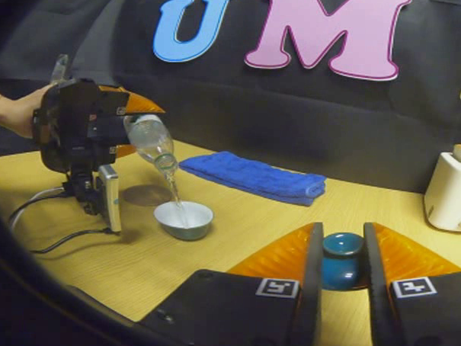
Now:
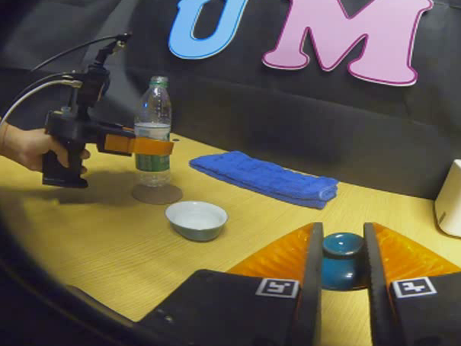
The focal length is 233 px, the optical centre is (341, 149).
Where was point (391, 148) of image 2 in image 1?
[375, 142]
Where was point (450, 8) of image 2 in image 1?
[429, 2]
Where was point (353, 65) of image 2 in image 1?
[334, 62]
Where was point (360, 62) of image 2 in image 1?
[340, 59]
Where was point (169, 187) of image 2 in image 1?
[158, 189]
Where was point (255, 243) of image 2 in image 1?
[246, 242]
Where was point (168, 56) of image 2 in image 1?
[152, 59]
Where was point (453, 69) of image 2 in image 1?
[435, 62]
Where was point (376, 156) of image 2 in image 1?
[361, 151]
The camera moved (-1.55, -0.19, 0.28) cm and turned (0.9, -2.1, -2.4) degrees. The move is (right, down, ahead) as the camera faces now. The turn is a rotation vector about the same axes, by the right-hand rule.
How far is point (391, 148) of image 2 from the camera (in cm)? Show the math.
Same point in image 1: (375, 142)
Lens distortion: small
Without the rotation = (375, 142) rotated by (-0.9, 2.1, 2.4) degrees = (384, 147)
Shift in x = 384 - 391 = -7 px, too small to triangulate
Estimated depth ≈ 53.4 cm
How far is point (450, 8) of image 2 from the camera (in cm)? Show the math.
Same point in image 1: (429, 2)
Lens distortion: too large to triangulate
Estimated depth ≈ 39.8 cm
